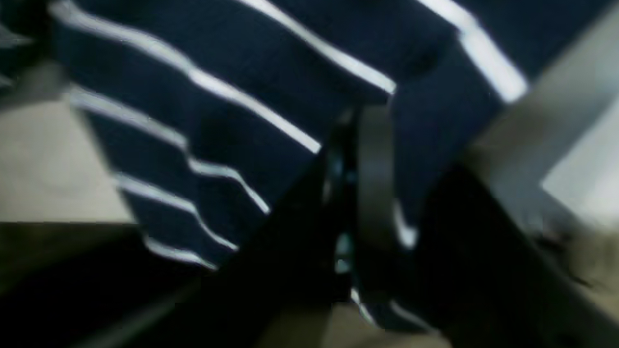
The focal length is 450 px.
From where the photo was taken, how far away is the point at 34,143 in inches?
11.05

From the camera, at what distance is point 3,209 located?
0.359m

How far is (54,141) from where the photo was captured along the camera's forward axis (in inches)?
10.32

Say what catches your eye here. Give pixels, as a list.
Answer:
- t-shirt (230, 5)

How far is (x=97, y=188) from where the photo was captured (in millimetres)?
252
